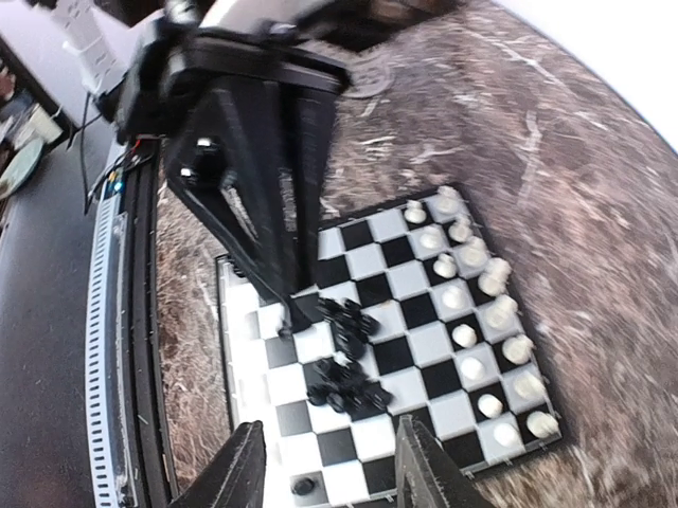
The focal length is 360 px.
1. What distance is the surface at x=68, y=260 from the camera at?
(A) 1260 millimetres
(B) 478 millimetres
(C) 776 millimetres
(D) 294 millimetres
B
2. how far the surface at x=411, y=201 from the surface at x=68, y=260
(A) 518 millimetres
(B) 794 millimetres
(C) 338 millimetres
A
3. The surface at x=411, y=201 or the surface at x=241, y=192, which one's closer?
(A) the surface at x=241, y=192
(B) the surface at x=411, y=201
A
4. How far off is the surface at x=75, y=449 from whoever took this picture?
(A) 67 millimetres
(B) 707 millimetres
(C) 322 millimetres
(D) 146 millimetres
C
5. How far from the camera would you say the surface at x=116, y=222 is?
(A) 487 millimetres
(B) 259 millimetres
A
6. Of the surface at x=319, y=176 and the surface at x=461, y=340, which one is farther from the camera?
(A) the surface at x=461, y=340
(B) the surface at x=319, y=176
A
